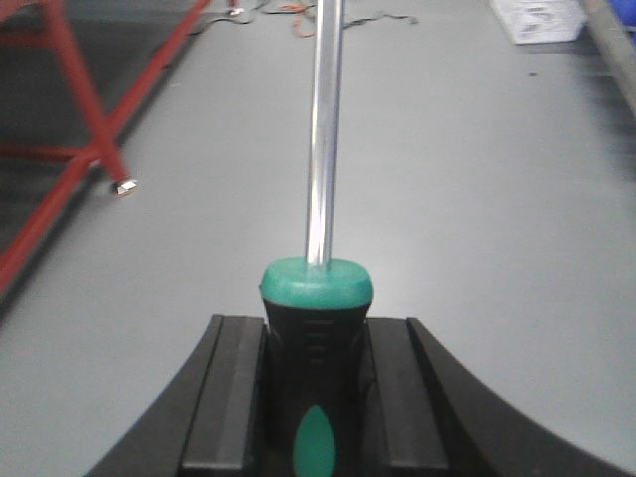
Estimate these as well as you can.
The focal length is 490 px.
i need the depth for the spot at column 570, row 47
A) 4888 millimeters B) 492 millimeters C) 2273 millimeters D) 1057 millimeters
C)
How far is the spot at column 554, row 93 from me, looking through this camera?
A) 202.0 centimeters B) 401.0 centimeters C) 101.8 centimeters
A)
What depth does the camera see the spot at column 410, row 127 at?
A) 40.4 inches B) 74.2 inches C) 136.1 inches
B)
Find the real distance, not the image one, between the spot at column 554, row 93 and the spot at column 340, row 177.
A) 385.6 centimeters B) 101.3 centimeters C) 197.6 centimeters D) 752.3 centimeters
B)
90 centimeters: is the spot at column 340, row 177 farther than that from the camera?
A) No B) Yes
B)
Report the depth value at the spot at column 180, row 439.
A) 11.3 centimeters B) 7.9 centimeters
B)
